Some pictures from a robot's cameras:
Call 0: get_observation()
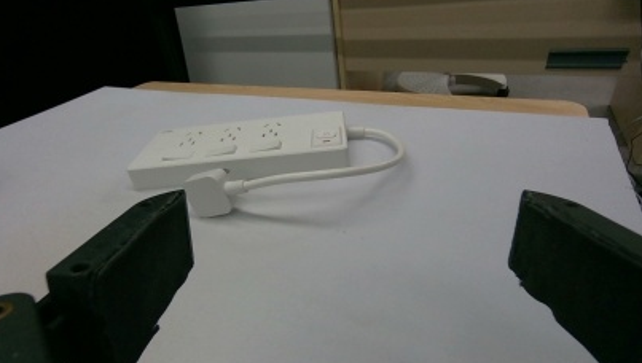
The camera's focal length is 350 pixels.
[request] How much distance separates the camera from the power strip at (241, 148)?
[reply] 33.4 cm
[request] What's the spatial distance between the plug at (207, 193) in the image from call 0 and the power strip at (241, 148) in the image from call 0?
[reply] 7.3 cm
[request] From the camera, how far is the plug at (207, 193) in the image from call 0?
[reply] 27.5 cm
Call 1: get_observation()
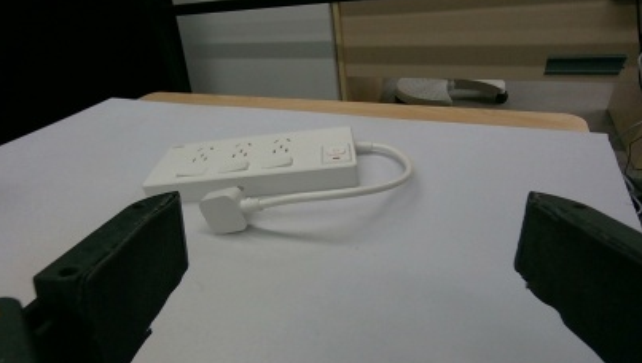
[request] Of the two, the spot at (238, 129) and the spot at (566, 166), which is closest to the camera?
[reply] The spot at (566, 166)
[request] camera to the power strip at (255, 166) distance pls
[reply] 34.0 cm
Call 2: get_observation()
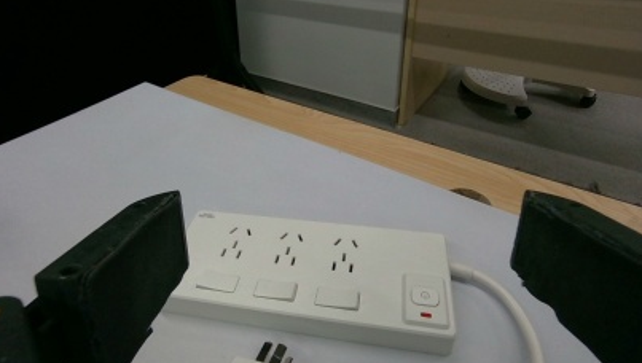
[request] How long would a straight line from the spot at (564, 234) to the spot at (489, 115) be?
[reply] 178.2 cm
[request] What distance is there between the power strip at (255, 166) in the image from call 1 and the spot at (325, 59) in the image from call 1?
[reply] 136.7 cm
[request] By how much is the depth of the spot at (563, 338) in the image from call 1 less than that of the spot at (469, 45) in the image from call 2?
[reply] 108.4 cm
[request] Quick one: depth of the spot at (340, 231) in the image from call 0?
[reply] 25.6 cm
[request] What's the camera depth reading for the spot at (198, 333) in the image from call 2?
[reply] 24.8 cm
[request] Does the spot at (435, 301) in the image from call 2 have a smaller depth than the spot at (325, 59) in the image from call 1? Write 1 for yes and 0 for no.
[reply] 1
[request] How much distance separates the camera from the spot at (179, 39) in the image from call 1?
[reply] 170.2 cm
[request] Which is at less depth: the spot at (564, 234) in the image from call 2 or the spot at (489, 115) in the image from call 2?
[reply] The spot at (564, 234) in the image from call 2
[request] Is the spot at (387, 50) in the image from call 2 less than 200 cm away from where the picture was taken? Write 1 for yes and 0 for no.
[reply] 1
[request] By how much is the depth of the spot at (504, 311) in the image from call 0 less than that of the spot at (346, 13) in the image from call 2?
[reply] 126.3 cm
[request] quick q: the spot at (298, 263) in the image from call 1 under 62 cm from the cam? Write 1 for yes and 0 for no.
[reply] 1
